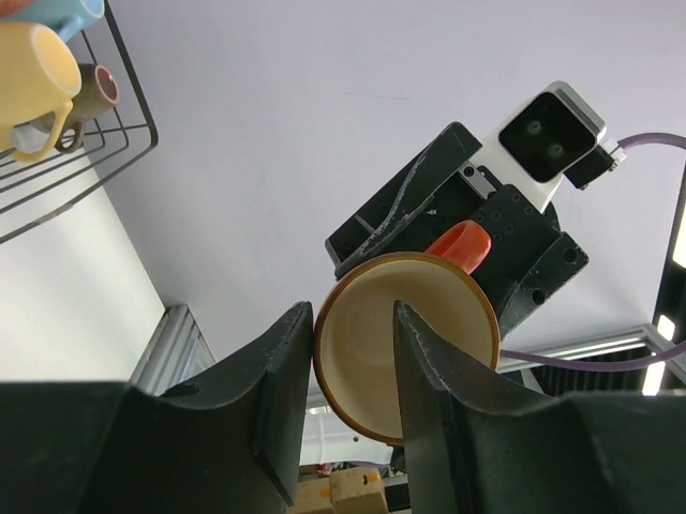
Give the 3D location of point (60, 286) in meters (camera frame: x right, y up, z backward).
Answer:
(-0.334, -0.033, -0.480)

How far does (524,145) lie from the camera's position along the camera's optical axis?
243 mm

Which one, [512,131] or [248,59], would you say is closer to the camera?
[512,131]

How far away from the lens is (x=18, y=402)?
1.31 inches

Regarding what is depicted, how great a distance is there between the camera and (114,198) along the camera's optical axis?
66.6 cm

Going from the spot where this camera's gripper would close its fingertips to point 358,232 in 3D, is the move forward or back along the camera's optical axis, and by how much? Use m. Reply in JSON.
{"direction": "forward", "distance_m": 0.083}

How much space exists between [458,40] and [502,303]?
0.51 m

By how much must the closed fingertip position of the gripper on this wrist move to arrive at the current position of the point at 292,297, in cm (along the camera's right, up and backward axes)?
(-10.7, -5.5, -64.0)

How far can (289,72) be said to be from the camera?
0.59m

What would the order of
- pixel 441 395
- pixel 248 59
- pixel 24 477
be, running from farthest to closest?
pixel 248 59
pixel 441 395
pixel 24 477

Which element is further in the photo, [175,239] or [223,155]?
[175,239]

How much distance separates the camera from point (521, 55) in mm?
598

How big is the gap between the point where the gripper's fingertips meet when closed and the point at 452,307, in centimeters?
3.7

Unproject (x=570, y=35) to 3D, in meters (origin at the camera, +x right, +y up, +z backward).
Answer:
(0.316, 0.315, -0.588)

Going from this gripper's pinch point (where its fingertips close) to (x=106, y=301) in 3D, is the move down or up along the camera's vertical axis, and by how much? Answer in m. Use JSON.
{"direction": "down", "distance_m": 0.040}

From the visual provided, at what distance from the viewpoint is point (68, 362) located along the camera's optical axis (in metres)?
0.47

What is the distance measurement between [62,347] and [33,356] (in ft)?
0.14

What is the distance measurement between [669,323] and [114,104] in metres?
2.88

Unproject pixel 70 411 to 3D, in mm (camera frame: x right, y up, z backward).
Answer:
(-22, -12, -33)

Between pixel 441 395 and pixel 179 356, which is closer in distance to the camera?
pixel 441 395

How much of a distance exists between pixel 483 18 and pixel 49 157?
0.59m

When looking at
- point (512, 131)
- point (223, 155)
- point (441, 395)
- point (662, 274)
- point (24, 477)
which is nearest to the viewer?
point (24, 477)

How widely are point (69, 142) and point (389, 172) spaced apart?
1.492ft

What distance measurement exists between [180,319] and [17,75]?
497 mm

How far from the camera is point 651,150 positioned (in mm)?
679

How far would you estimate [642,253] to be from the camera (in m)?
0.78

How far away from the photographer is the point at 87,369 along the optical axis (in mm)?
499
